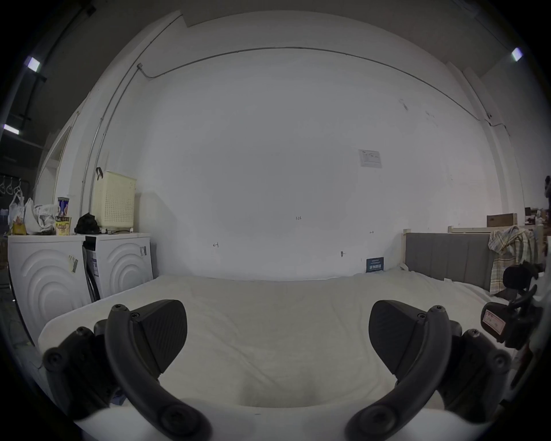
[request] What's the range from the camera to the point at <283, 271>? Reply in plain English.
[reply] Roughly 3.9 feet from the viewpoint.
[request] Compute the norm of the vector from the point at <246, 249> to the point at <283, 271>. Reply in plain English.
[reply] Approximately 1.1 feet.
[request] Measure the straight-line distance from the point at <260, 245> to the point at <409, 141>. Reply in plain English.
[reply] Looks like 6.0 feet.
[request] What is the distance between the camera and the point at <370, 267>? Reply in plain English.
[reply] Around 3.8 feet.
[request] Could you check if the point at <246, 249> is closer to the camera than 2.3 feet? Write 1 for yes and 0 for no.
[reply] 0
